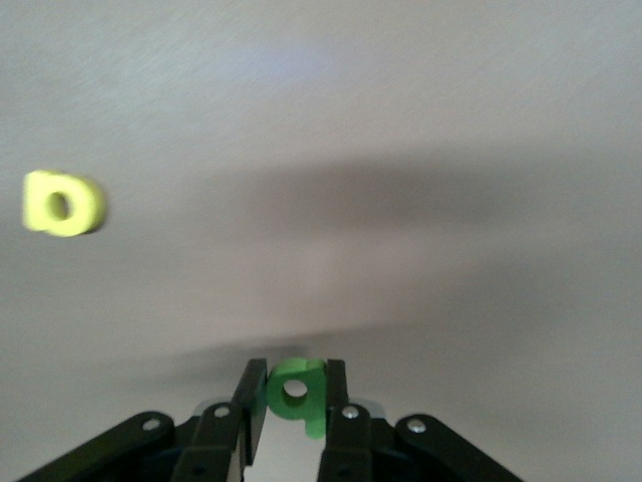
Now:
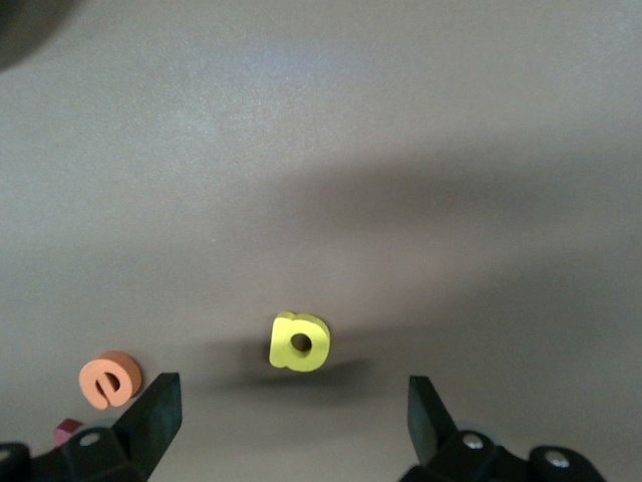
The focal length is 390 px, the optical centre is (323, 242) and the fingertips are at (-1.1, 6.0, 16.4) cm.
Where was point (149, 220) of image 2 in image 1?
out of view
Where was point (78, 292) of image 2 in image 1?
out of view
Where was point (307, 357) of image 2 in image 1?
[67, 221]
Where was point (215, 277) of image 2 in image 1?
out of view
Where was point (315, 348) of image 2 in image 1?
[77, 211]
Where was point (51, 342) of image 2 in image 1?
out of view
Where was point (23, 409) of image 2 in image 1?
out of view
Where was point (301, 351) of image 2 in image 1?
[61, 214]
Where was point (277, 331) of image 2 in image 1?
[31, 187]
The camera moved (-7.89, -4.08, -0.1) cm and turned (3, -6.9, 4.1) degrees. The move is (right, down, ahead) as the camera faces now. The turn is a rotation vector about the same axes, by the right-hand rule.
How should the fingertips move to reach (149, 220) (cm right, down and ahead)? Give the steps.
Match in image 1: out of view, so can't triangulate
Depth by eye ≈ 16.5 cm
Right of the camera = (x - centre x) * depth / focal length = (149 - 323) * 16.5 / 390 = -7.4 cm
Down from the camera = (y - centre y) * depth / focal length = (220 - 242) * 16.5 / 390 = -0.9 cm
From the fingertips = (right, down, depth) - fingertips = (-7.4, -0.9, 16.5) - (-1.1, 6.0, 16.4) = (-6.3, -6.9, 0.1) cm
Would closing now pinch that exact spot? no
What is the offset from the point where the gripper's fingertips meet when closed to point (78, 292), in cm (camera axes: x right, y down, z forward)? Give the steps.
Match in image 1: out of view, so can't triangulate
Depth by eye ≈ 17.4 cm
Right of the camera ≈ -11.1 cm
Down from the camera ≈ 2.3 cm
From the fingertips = (right, down, depth) - fingertips = (-11.1, 2.3, 17.4) - (-1.1, 6.0, 16.4) = (-10.0, -3.7, 1.0) cm
Would closing now pinch that exact spot? no
